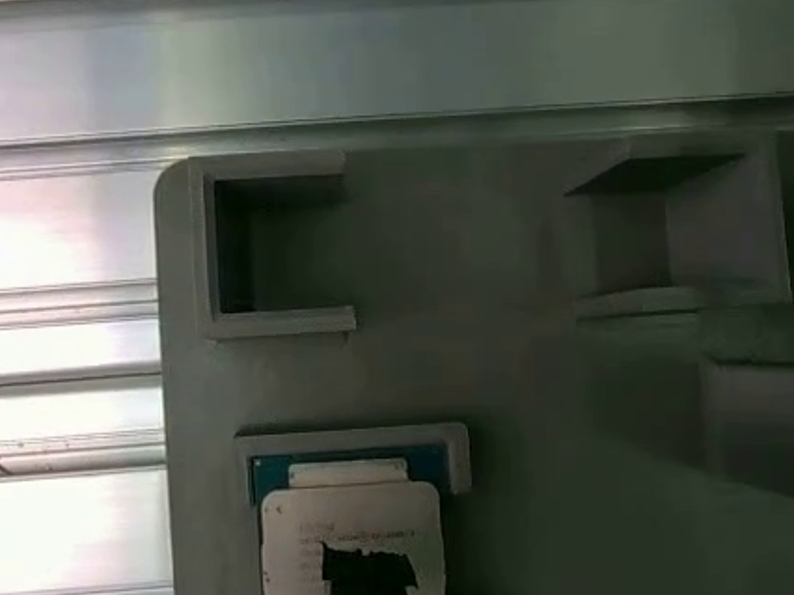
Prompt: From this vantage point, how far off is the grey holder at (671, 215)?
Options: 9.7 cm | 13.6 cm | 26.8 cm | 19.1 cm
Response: 19.1 cm

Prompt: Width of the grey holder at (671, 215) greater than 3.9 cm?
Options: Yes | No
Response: Yes

